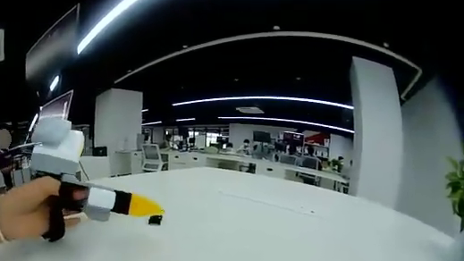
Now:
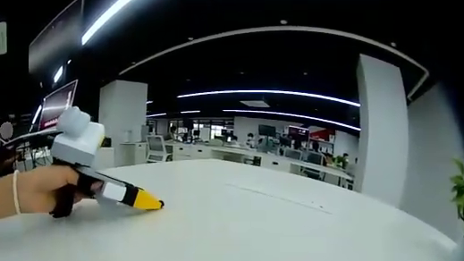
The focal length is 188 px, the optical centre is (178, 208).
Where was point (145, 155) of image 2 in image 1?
[140, 163]
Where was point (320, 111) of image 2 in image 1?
[314, 115]
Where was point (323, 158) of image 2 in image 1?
[318, 162]
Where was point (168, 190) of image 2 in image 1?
[163, 199]
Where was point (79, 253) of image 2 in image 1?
[74, 260]
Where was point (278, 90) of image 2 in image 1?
[272, 96]
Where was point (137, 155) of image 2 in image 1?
[133, 164]
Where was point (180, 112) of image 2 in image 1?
[175, 120]
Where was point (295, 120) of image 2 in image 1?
[290, 125]
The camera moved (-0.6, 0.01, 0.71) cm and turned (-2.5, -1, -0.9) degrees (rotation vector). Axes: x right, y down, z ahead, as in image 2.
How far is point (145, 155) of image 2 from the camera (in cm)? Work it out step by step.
Same point in image 1: (140, 163)
Lens distortion: small
Corrected for the turn = (140, 163) rotated by (2.5, 1, 0.9) degrees = (144, 154)
Parallax in x = 144 - 145 = -1 px, too small to triangulate
Estimated depth ~ 379.8 cm
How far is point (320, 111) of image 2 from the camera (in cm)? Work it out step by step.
Same point in image 1: (314, 115)
Lens distortion: too large to triangulate
Estimated depth ~ 347.9 cm
